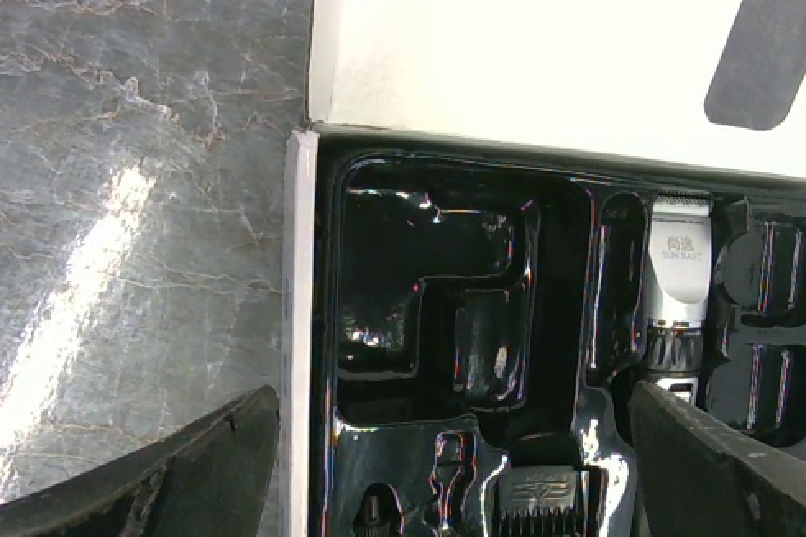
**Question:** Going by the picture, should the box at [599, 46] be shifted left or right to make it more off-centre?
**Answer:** right

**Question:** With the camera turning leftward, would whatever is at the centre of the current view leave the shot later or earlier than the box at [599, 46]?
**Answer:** later

